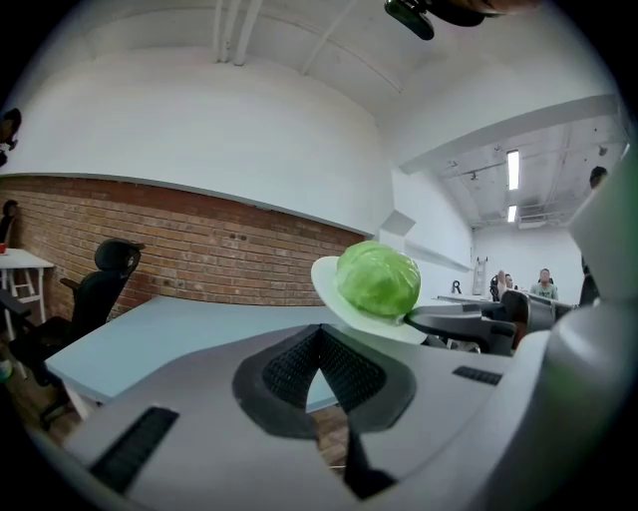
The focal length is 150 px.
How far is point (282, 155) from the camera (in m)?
0.902
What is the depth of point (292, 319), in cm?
77.5
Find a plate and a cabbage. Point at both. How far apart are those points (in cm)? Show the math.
Plate: pixel (375, 327), depth ≈ 12.5 cm
Cabbage: pixel (377, 279), depth ≈ 13.6 cm
Offset across the image ≈ 4.3 cm
Depth offset = 13.6 - 12.5 = 1.1 cm
Distance = √(offset across the image² + depth offset²) = √(4.3² + 1.1²) = 4.4 cm
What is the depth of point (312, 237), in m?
1.148
